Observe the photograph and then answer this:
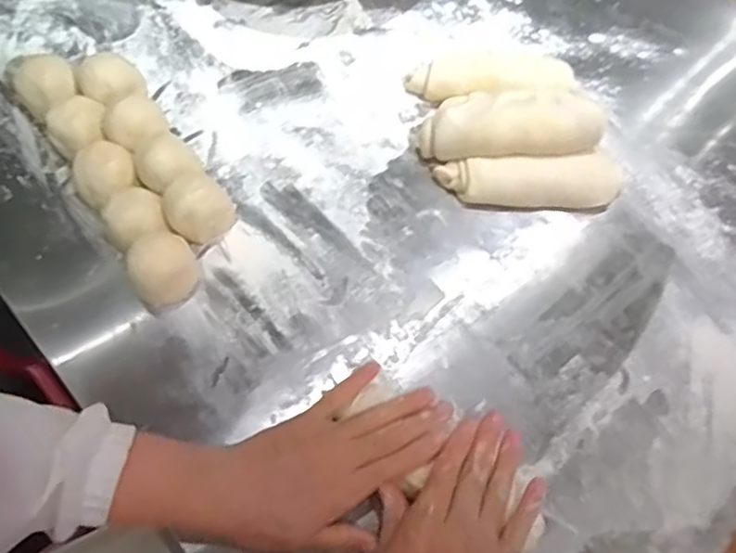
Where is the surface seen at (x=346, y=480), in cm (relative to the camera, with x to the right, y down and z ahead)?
(-1.5, 14.2, 45.2)

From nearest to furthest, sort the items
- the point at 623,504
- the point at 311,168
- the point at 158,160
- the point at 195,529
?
1. the point at 195,529
2. the point at 623,504
3. the point at 158,160
4. the point at 311,168

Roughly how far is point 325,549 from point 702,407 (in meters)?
0.321

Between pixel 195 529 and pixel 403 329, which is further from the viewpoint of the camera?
pixel 403 329

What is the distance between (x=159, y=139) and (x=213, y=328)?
0.177 m

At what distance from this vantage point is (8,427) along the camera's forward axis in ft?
1.293

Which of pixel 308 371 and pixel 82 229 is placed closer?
pixel 308 371

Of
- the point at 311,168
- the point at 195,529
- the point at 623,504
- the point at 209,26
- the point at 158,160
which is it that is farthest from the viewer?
the point at 209,26

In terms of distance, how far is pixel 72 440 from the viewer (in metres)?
0.406

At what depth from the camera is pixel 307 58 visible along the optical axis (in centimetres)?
67.0

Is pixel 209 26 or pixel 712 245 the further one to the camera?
pixel 209 26

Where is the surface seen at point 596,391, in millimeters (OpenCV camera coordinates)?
(188, 94, 533)

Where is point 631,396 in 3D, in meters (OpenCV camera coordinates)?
(0.216, 0.098, 0.531)

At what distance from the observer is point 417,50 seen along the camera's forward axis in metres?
0.678

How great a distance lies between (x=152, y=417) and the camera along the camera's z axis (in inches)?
19.47

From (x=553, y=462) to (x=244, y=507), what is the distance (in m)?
0.242

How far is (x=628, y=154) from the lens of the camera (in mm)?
626

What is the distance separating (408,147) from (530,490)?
0.331 m

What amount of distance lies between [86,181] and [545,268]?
1.333 feet

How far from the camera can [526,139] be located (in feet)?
1.866

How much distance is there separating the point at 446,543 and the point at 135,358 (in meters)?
0.278

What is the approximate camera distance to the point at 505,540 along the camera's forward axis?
44.1 cm

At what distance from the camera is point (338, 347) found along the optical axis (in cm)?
53.3
